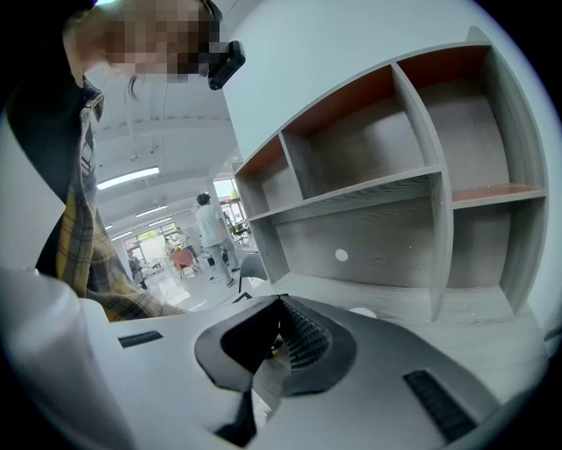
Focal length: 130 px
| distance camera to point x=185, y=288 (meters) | 2.545 |
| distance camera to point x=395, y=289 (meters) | 0.326 |
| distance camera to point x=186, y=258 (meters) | 3.356 |
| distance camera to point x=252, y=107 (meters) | 0.496 |
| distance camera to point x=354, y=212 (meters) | 0.378 |
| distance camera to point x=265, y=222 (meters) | 0.621 |
